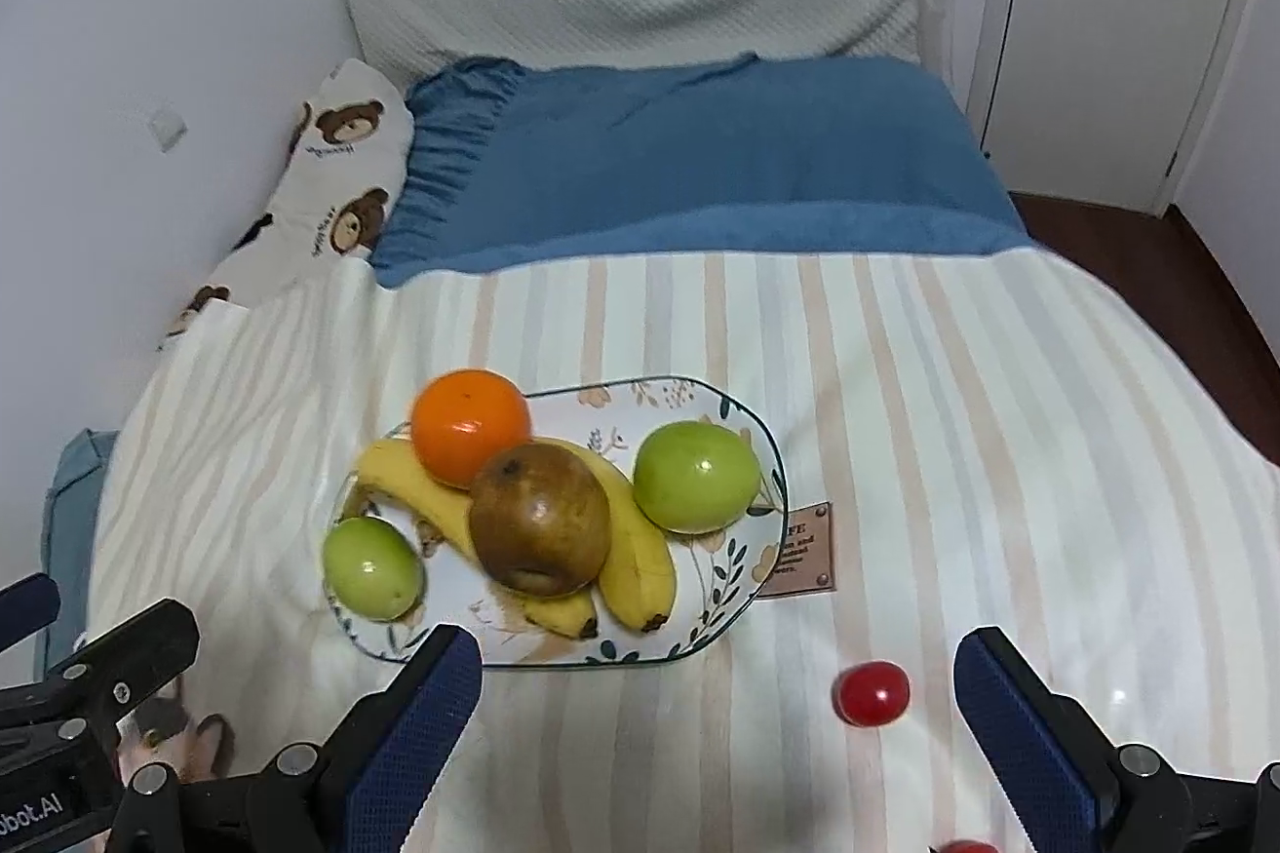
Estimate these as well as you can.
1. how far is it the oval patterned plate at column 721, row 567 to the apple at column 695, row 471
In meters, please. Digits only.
0.051
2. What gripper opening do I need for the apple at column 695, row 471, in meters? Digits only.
0.059
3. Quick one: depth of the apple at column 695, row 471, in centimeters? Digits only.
27.4
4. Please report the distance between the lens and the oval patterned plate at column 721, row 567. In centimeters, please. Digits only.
29.0
